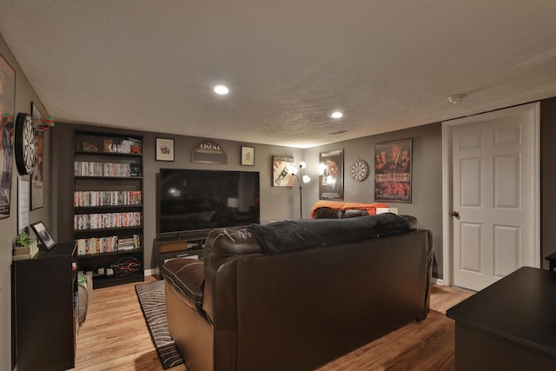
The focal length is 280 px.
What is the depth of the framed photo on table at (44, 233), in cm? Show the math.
Opposite edges: (35, 222), (51, 248)
True span ≈ 24.9 cm
Span in the image = √((51 - 35)² + (248 - 222)²) = 31 px
Depth = focal length · true span / span in the image = 280 · 24.9 / 31 = 224.9 cm
